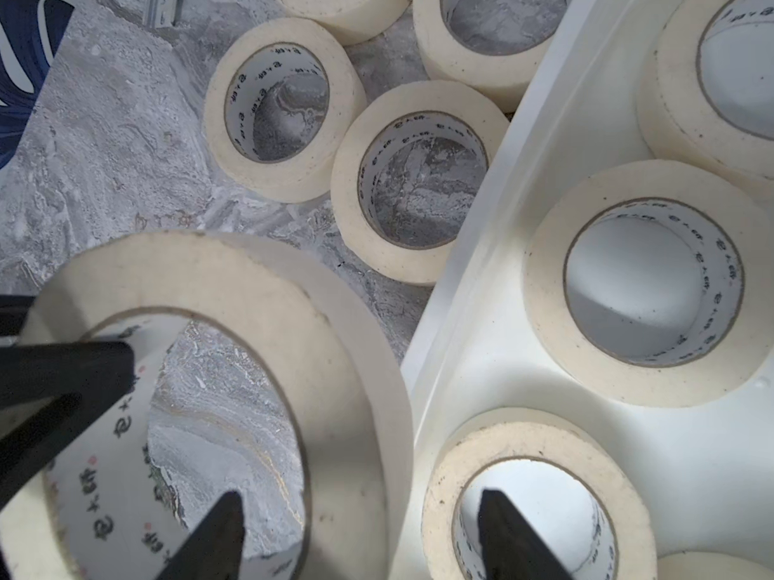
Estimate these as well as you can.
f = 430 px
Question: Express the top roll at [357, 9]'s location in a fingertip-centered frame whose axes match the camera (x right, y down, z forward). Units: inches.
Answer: (-0.2, -8.7, 7.8)

